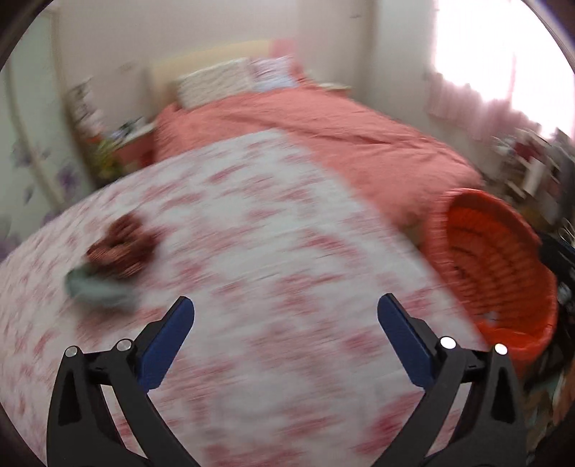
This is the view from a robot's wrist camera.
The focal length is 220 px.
(1) Is the point at (401, 63) or the point at (265, 325) the nearer one?
[A] the point at (401, 63)
[B] the point at (265, 325)
Solution: B
(2) Any idea how far the point at (346, 370) is from the point at (122, 153)?
[A] 2.08 m
[B] 1.19 m
Solution: A
(3) If I'm looking through this camera, how far away is the point at (346, 370)?
[A] 0.13 m
[B] 0.21 m
[C] 0.08 m
[D] 0.34 m
Solution: A
(4) What distance is the point at (319, 75) from the camera at?
[A] 2.13 m
[B] 1.40 m
[C] 0.61 m
[D] 0.93 m
Solution: A
